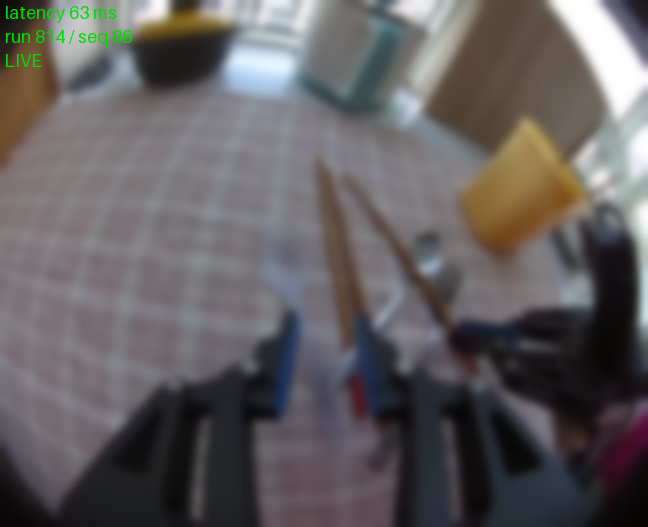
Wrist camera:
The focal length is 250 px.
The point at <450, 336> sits 17.8 centimetres from the camera.
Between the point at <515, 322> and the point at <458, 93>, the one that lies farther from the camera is the point at <458, 93>.
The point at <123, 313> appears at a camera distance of 11.7 centimetres.
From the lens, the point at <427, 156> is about 30.1 centimetres away.
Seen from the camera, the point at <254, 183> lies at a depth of 19.1 centimetres.
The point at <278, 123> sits 23.5 centimetres from the camera.
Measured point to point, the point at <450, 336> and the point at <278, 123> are 26.1 centimetres apart.
